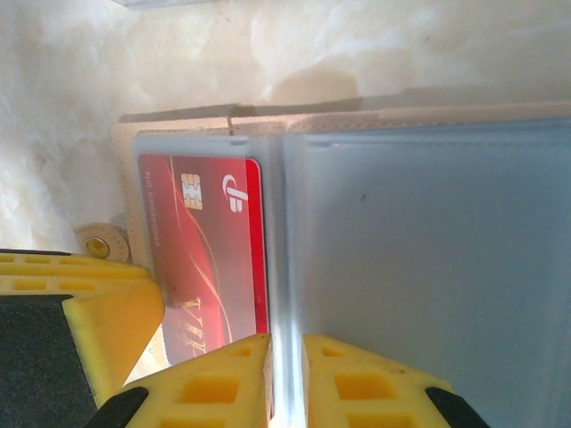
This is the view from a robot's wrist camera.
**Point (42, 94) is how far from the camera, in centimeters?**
15.7 centimeters

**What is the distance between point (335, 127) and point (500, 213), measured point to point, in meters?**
0.041 meters

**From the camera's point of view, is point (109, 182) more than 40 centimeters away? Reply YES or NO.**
NO

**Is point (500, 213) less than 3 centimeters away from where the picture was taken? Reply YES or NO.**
NO

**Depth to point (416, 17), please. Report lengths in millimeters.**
72 millimeters

